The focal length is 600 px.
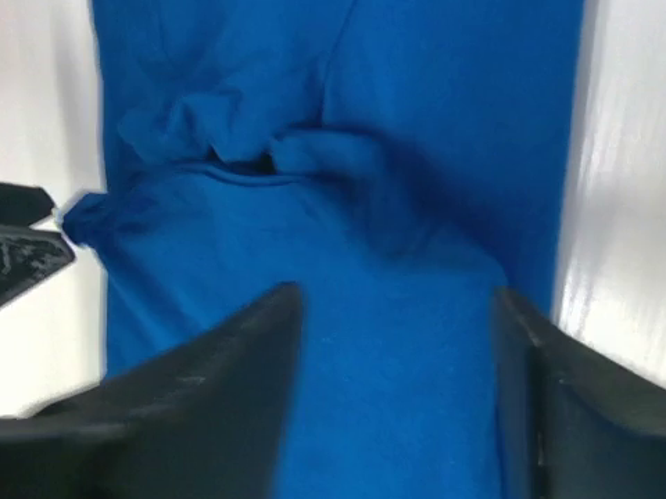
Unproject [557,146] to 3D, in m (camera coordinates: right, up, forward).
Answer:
(0.066, 0.030, 0.167)

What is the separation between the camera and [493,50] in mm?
171

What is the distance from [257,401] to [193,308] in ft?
0.576

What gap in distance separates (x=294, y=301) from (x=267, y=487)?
0.041m

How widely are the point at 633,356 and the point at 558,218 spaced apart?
0.047m

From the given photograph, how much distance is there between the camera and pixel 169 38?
10.37 inches

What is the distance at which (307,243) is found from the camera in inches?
8.61

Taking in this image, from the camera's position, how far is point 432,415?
0.212m

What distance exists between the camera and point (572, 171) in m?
0.167

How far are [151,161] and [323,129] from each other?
98mm

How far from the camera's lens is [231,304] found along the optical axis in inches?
10.59

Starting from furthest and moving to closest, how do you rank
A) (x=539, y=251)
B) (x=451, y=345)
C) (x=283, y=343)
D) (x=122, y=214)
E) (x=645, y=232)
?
1. (x=122, y=214)
2. (x=451, y=345)
3. (x=539, y=251)
4. (x=645, y=232)
5. (x=283, y=343)

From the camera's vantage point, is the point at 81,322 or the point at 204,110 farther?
the point at 81,322

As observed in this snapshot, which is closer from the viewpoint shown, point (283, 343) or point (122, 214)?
point (283, 343)

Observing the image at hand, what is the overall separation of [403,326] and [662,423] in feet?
0.484

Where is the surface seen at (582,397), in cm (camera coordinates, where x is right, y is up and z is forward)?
(3.3, -2.0, 7.5)

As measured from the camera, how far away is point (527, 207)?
17.7cm

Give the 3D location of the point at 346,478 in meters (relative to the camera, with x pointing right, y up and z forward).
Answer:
(0.006, -0.093, 0.245)

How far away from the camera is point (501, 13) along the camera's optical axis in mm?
167

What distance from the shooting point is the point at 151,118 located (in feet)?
0.846

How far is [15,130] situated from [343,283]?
270 mm

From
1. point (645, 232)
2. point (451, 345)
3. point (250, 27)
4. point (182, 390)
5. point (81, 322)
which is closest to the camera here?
point (182, 390)
